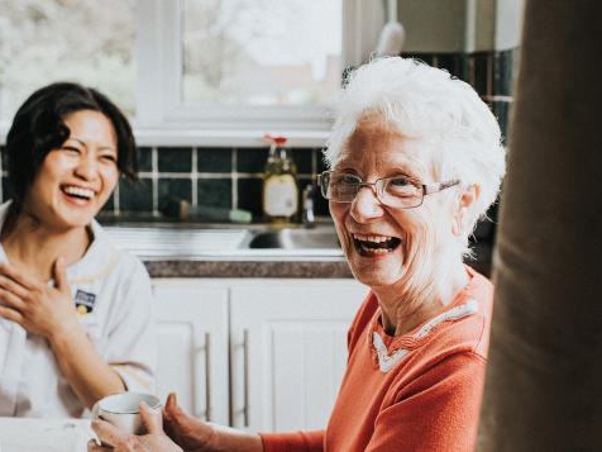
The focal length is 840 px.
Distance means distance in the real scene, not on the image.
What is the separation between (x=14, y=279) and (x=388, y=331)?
0.85 m

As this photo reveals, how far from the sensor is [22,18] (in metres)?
3.11

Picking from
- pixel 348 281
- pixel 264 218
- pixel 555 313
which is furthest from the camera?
pixel 264 218

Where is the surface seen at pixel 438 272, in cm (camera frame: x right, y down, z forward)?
(19, 6, 114)

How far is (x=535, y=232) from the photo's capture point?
276 mm

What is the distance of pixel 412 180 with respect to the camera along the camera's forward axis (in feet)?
3.62

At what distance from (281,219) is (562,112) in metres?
2.61

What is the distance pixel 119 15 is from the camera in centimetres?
310

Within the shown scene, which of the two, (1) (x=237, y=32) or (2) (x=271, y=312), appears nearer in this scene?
(2) (x=271, y=312)

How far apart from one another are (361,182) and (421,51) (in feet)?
6.11

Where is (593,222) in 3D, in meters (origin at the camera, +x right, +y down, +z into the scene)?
(0.09, 0.00, 0.27)

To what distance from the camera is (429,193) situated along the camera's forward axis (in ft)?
3.63

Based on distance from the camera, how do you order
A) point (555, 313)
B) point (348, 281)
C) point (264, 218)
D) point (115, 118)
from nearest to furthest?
point (555, 313) < point (115, 118) < point (348, 281) < point (264, 218)

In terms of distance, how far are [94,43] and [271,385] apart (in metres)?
1.51

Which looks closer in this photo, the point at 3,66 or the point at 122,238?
the point at 122,238

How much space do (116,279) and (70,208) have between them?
0.57 ft

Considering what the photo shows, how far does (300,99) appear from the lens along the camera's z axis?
10.3 feet

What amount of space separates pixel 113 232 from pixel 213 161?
1.50 feet

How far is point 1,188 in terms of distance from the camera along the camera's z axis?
3024mm

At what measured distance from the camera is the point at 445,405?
90 centimetres

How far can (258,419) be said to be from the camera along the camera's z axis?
2352mm

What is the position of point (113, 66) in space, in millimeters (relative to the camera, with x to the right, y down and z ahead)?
(-689, -586, 3133)

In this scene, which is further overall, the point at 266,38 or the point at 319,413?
the point at 266,38
